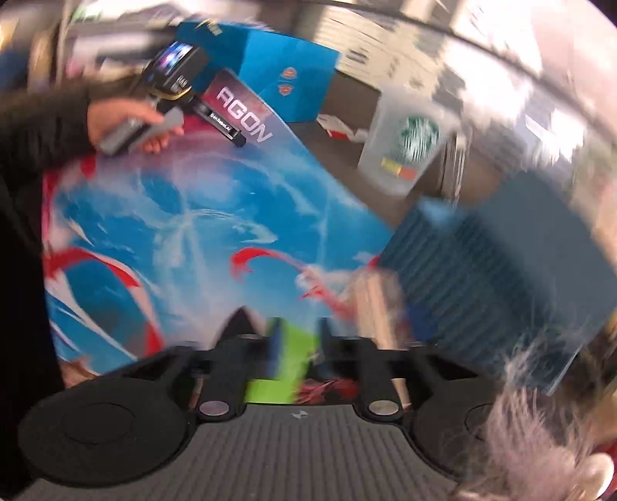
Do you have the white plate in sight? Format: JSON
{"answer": false}
Is there a dark blue ribbed box in view? Format: JSON
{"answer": true}
Find a printed desk mat and give the pixel. Format: JSON
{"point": [201, 231]}
